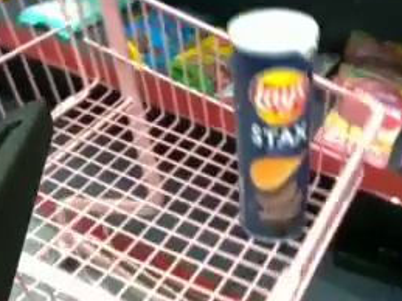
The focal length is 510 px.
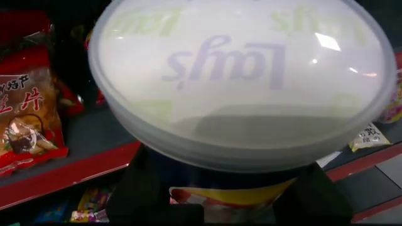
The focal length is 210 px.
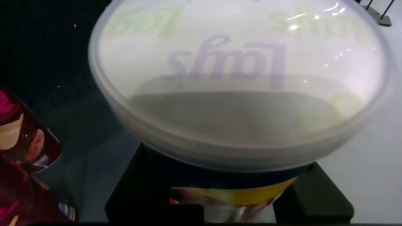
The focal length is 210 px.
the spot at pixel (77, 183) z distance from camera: 30 cm.
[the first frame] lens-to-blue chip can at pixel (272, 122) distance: 40 cm.
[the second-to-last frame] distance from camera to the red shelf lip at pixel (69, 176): 37 cm.
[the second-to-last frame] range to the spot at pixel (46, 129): 39 cm.
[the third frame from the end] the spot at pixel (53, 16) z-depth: 93 cm.
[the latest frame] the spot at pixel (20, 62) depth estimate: 34 cm.
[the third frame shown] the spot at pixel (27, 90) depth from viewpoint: 37 cm.
